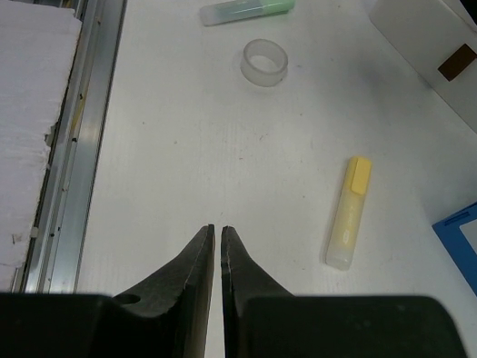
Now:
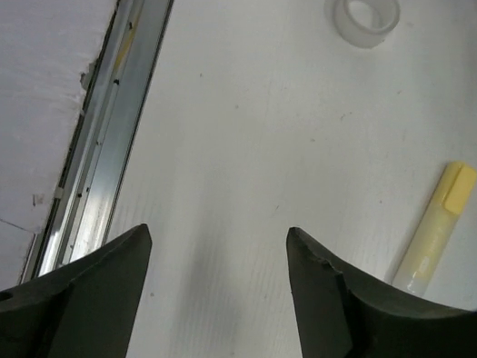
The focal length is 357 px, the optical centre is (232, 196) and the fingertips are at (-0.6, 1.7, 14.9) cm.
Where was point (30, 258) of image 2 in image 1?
[14, 289]
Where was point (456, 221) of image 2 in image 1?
[364, 199]
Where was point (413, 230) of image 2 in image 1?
[334, 214]
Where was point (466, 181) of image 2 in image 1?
[363, 168]
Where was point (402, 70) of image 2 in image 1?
[300, 98]
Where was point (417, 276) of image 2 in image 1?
[343, 246]
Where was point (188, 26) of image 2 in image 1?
[128, 90]
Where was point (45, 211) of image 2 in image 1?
[24, 247]
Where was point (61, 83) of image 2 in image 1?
[28, 143]
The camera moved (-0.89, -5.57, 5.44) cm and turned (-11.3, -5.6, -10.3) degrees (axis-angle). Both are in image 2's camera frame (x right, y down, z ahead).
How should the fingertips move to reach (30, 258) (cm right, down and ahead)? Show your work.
Same point in image 1: (14, 289)
Lens distortion: small
Without the rotation = (14, 289) rotated by (11.3, 5.6, 10.3) degrees = (57, 180)
Shift in y = 180 - 258 = -78 px
Pixels from centre = 180 - 196 = -16 px
Depth = (focal length × move down - pixels from centre × move ahead) / shift = (357 × (-5.57) - (-16) × 5.44) / (-78) = (-1988.49 - (-87.04)) / (-78) = -1901.45 / (-78) = 24.4 cm
Right of the camera ≈ -14.0 cm
Down from the camera ≈ 4.3 cm
From the fingertips = (right, down, depth) - fingertips = (-14.0, 4.3, 24.4) - (-0.6, 1.7, 14.9) = (-13.4, 2.6, 9.5) cm
Between the fingers? no
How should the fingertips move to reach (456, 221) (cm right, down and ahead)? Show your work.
Same point in image 1: (364, 199)
Lens distortion: small
Without the rotation = (364, 199) rotated by (11.3, 5.6, 10.3) degrees = (411, 155)
Shift in y = 155 - 221 = -66 px
Pixels from centre = 155 - 196 = -41 px
Depth = (focal length × move down - pixels from centre × move ahead) / shift = (357 × (-5.57) - (-41) × 5.44) / (-66) = (-1988.49 - (-223.04)) / (-66) = -1765.45 / (-66) = 26.7 cm
Right of the camera ≈ 16.9 cm
Down from the camera ≈ 1.9 cm
From the fingertips = (right, down, depth) - fingertips = (16.9, 1.9, 26.7) - (-0.6, 1.7, 14.9) = (17.5, 0.2, 11.8) cm
Between the fingers? no
